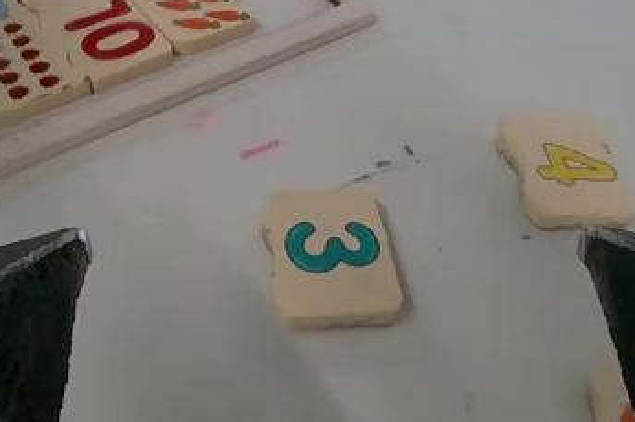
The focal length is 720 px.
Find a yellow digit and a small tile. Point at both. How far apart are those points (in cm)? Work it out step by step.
Yellow digit: at (569, 166), depth: about 18.4 cm
Small tile: at (336, 279), depth: about 15.7 cm
Offset in the image plane: about 6.8 cm
Depth offset = 18.4 - 15.7 = 2.7 cm
Total distance = sqrt(offset in the image plane^2 + depth offset^2) = sqrt(6.8^2 + 2.7^2) = 7.3 cm
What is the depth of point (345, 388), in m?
0.145
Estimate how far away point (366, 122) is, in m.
0.196
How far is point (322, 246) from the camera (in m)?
0.162
